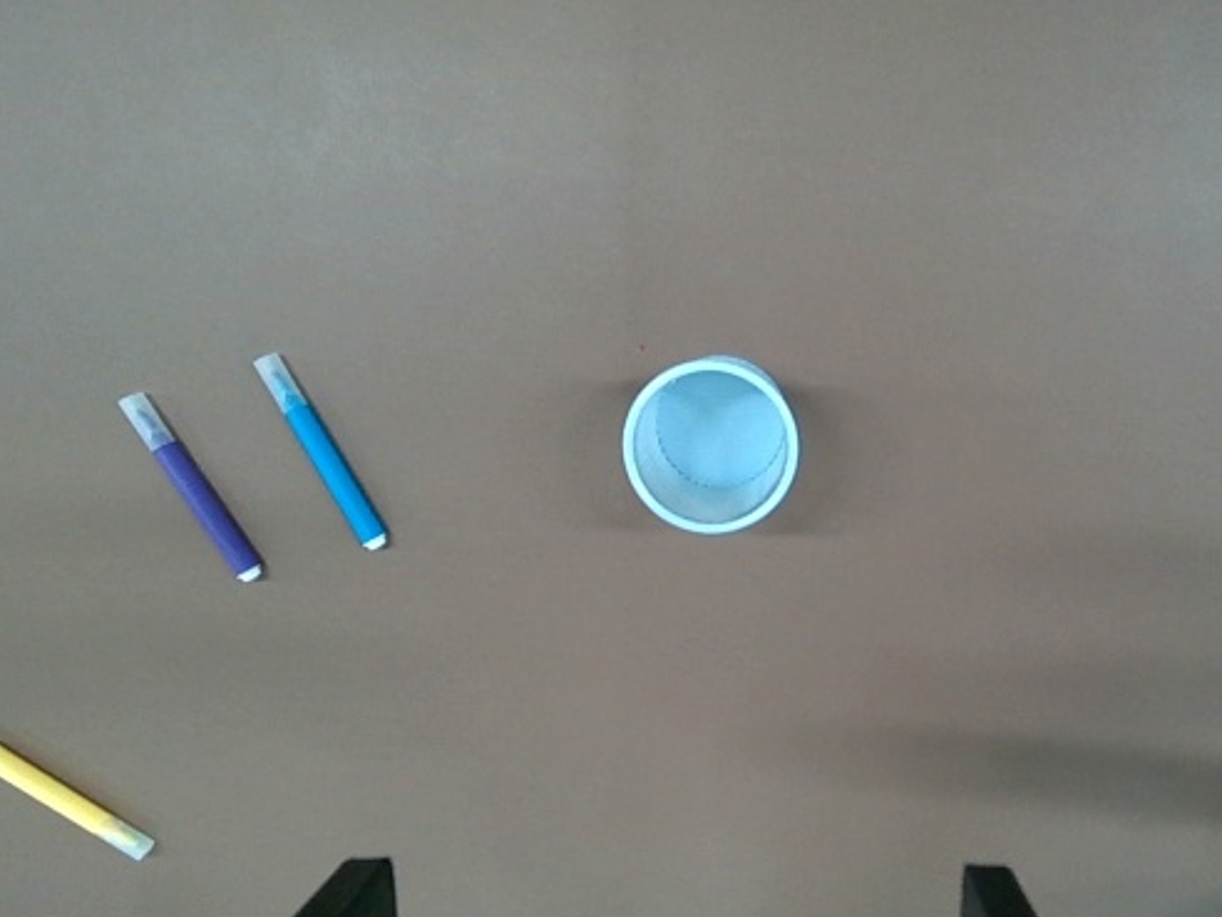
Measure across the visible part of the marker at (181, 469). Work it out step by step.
Physical size ≈ 13.4 cm
Edges: (131, 396), (256, 578)
Apparent size = √((256 - 131)² + (578 - 396)²) = 221 px
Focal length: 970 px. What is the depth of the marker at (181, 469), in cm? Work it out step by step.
Distance = focal length · physical size / apparent size = 970 · 13.4 / 221 = 58.8 cm
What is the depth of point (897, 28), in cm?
52.8
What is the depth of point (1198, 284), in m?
0.559
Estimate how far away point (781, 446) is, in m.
0.572
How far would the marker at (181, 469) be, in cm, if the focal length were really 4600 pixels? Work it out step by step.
Distance = focal length · physical size / apparent size = 4600 · 13.4 / 221 = 278.9 cm
